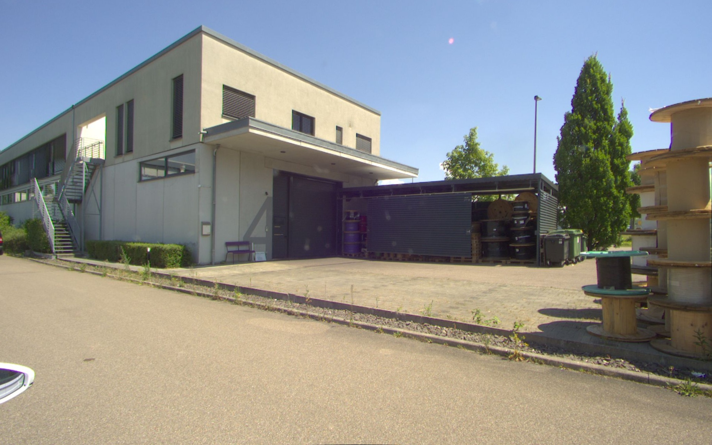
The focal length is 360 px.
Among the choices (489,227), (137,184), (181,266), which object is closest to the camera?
(181,266)

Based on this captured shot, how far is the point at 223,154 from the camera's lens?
15.2 meters

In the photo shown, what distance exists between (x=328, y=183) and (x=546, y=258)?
11705 millimetres

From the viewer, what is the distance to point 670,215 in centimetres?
499

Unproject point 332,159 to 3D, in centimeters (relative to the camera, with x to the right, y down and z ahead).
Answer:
(-116, -316, 1712)

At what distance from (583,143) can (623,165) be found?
1917 millimetres

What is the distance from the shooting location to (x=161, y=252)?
45.4ft

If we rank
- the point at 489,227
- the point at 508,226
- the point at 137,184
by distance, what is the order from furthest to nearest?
the point at 137,184 > the point at 508,226 > the point at 489,227

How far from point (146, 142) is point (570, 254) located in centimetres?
1953

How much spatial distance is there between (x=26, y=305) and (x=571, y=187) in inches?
787

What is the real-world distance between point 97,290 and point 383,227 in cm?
1236

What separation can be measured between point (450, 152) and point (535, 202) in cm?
1002

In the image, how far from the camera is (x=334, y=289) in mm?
9000

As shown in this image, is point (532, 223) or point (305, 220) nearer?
point (532, 223)

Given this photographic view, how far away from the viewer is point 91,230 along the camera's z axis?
22139 millimetres

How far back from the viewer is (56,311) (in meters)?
7.17

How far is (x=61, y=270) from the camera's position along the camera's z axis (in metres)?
14.8

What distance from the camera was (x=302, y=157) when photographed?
16943 mm

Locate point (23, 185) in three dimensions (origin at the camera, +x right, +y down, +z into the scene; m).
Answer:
(-30.89, -3.86, 33.78)

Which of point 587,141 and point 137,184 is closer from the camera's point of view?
point 587,141

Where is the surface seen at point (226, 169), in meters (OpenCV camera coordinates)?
(-5.49, -2.41, 15.33)

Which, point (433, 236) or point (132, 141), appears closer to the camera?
point (433, 236)

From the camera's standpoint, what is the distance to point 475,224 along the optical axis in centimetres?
1733
